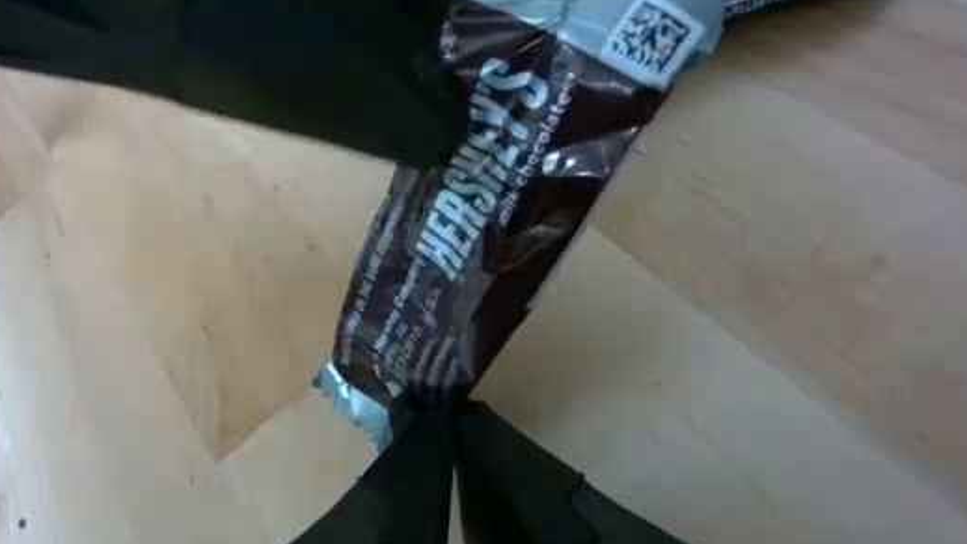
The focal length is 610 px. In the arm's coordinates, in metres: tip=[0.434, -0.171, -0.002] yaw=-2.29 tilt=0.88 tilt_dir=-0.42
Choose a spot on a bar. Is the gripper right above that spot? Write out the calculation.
Bar: pixel (487, 205)
Where the gripper would land: (454, 429)
Gap right in the picture ≈ 0.015 m
Gap up in the picture ≈ 0.021 m
Picture right, in the arm's axes = (cos(yaw), sin(yaw)) = (cos(-2.29), sin(-2.29)) = (-0.659, -0.752)
Picture up, in the arm's axes = (-sin(yaw), cos(yaw)) = (0.752, -0.659)
Move = gap right · picture right + gap up · picture up = 0.015 · (-0.659, -0.752) + 0.021 · (0.752, -0.659) = (0.006, -0.025) m
Target = tip + move = (0.434, -0.171) + (0.006, -0.025) = (0.440, -0.196) m
Length of the move = √(0.006² + (-0.025)²) = 0.026 m
Lined up (within 0.02 m)? 0.026 ≥ 0.02, so no
